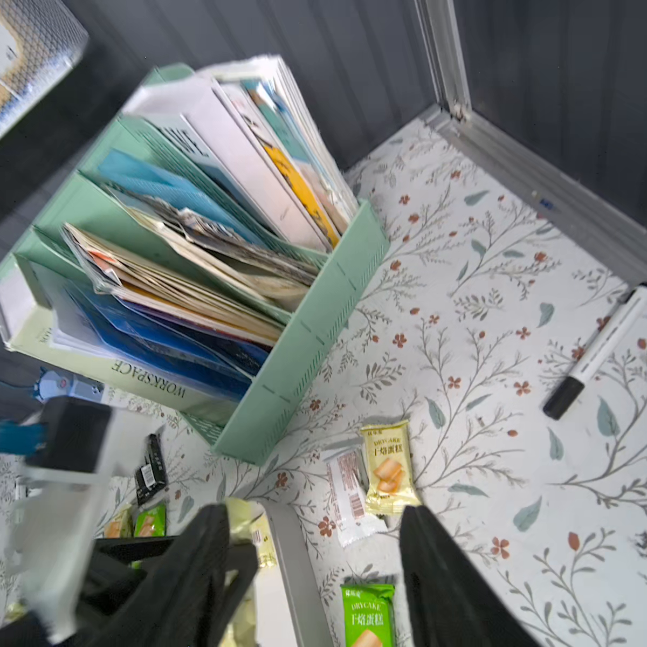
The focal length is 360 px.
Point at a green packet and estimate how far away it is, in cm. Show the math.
Location: (371, 598)
Edge pixels: (344, 615), (392, 615)
Size in pixels = 392 − 344 = 48 px
Physical size ≈ 4.3 cm
Distance = focal length × physical size ÷ size in pixels = 360 × 4.3 ÷ 48 = 32.2 cm
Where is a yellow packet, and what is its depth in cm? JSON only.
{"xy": [392, 495], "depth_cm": 35.5}
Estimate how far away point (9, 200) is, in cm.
54.0
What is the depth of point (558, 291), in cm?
37.6
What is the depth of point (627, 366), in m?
0.320
